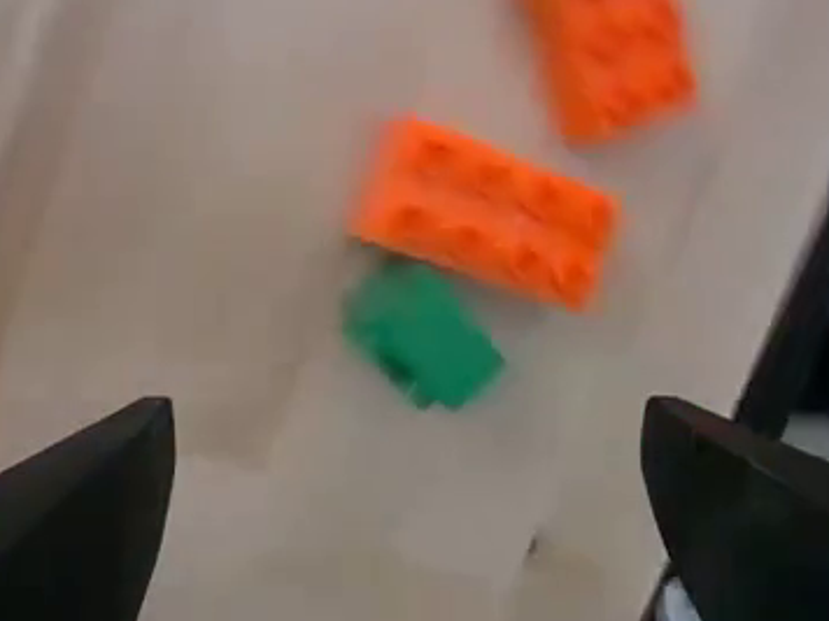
Prompt: Do you need to move left to be aligned with the orange studded brick located at [464, 205]?
Response: No

Prompt: How far to go forward till I'm level with the orange studded brick located at [464, 205]?
Response: 80 mm or so.

Prompt: The orange studded brick located at [464, 205] relative to the end effector axis, up/down, as seen from the wrist camera?
Response: Nudge it 16 mm up.

Prompt: How far are the tips of the gripper jaws from the green block?
Response: I estimate 75 mm.

